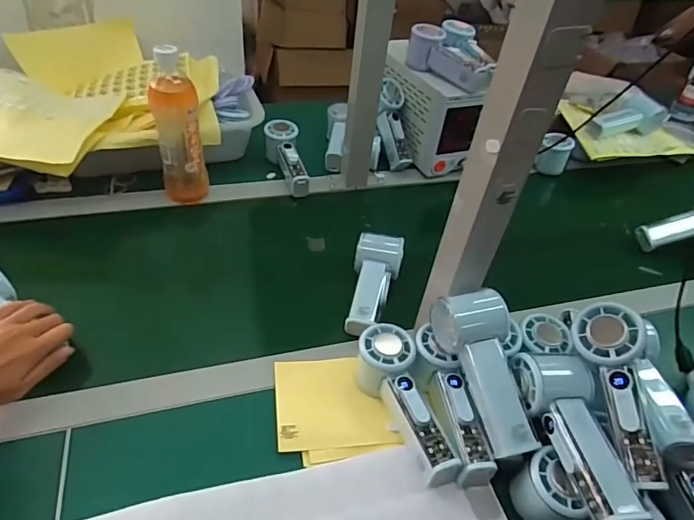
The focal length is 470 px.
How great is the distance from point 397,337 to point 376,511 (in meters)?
0.16

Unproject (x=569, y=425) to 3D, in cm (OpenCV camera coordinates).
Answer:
(18.9, 14.1, 40.1)

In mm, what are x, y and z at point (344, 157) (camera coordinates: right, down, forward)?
(-4, -169, 772)

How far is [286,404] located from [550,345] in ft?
0.93

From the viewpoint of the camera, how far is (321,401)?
483 millimetres

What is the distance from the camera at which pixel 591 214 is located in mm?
810

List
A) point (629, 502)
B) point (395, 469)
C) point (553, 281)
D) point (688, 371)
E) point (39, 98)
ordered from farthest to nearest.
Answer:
point (553, 281) > point (39, 98) > point (688, 371) > point (395, 469) > point (629, 502)

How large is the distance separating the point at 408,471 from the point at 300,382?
0.14 m

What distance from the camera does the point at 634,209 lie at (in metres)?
0.95

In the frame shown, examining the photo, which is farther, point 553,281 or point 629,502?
point 553,281

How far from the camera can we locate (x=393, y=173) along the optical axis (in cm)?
81.7

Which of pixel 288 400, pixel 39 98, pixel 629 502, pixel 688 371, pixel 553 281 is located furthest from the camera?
pixel 553 281

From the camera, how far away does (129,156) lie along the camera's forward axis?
72.4 centimetres

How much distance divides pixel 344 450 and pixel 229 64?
756 millimetres

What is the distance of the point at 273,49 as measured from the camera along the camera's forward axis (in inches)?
88.57

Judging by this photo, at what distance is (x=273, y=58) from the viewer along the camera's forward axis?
7.434ft

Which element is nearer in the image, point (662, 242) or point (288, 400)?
point (288, 400)

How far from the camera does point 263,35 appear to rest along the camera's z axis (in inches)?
88.01

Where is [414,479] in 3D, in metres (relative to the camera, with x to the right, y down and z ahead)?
(0.060, 0.197, 0.422)

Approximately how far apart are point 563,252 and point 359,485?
0.64 meters

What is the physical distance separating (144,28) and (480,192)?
2.420 ft

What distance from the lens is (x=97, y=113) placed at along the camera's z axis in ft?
2.34

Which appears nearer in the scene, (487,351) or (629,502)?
(629,502)
